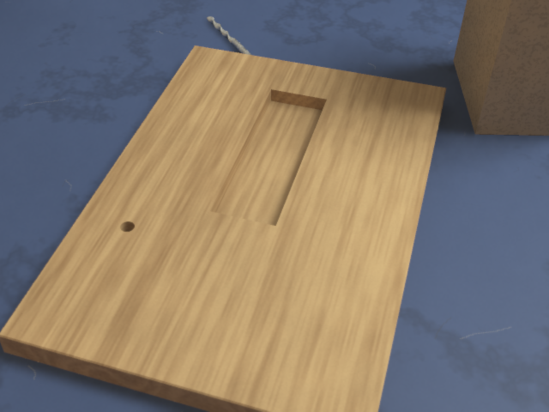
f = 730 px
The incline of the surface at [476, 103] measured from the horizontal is 90 degrees.
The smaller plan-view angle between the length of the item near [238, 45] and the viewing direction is 32 degrees.
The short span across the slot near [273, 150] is 2.8 cm.
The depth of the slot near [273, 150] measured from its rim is 0.7 cm.
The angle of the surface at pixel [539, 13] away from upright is 0 degrees.
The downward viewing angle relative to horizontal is 44 degrees.
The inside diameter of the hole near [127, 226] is 0.6 cm.
